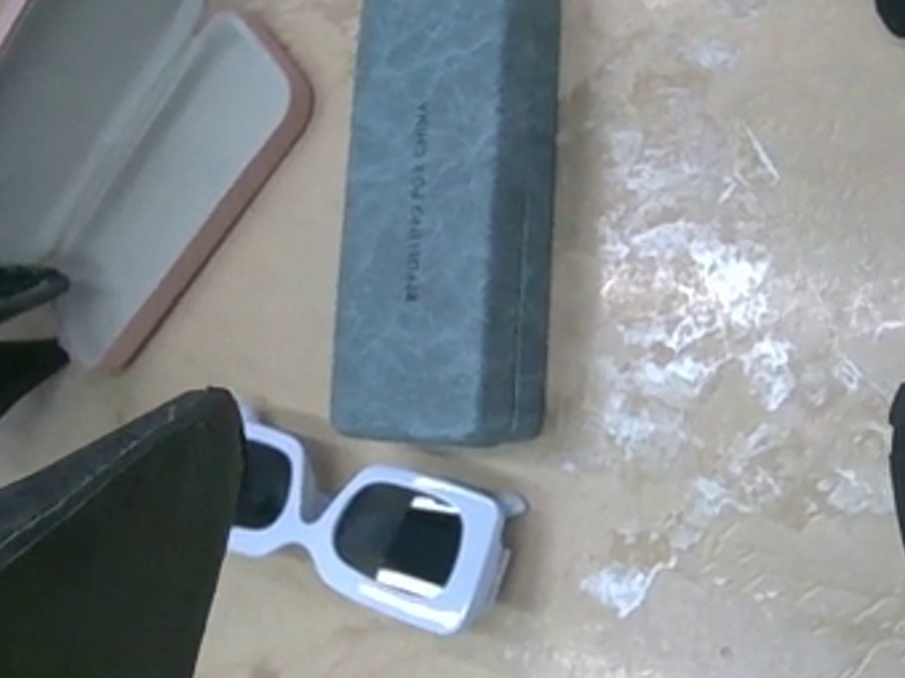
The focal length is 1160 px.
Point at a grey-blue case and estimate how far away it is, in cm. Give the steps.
Position in the image: (455, 124)
Edge pixels: (347, 194), (550, 205)
Apparent span = sqrt((550 - 347)^2 + (205 - 194)^2) = 203 px
True span: about 7.1 cm
Distance from the camera = focal length * true span / apparent span = 1160 * 7.1 / 203 = 40.6 cm
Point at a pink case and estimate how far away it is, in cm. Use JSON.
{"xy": [132, 105], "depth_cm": 51.0}
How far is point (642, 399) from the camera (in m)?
0.363
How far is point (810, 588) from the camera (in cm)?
32.4
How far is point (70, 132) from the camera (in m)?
0.500
